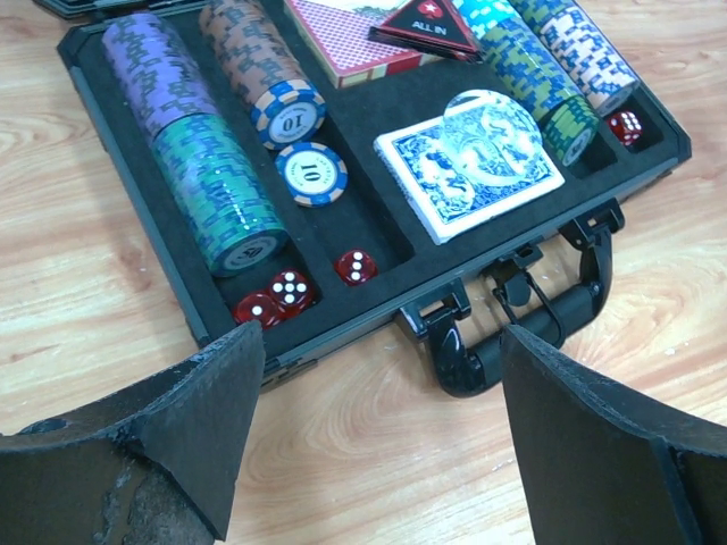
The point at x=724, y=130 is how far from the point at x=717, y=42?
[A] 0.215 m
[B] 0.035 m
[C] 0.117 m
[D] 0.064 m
[C]
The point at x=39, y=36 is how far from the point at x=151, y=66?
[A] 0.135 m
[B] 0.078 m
[A]
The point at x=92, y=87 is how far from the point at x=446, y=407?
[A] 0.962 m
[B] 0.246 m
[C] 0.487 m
[B]
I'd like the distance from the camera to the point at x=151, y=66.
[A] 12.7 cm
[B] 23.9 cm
[B]
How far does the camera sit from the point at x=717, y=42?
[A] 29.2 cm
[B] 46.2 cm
[B]
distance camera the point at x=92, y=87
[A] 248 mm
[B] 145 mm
[A]
